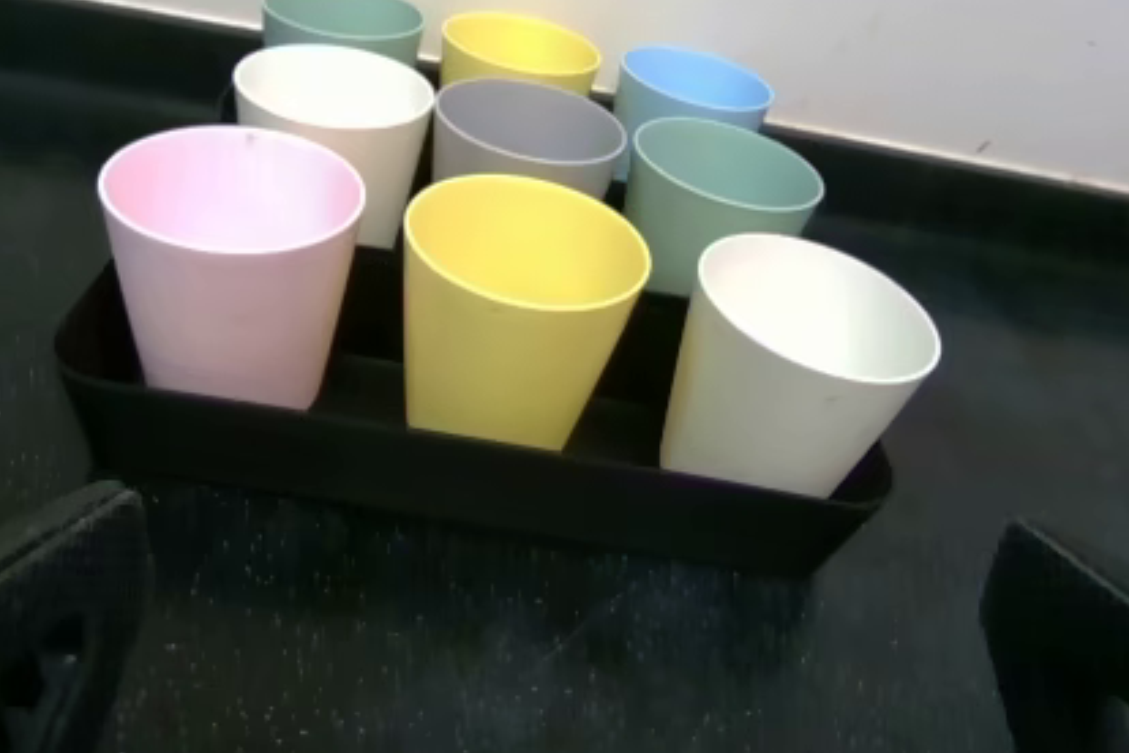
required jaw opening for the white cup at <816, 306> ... 6.5 centimetres.
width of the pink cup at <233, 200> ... 6.6 centimetres.
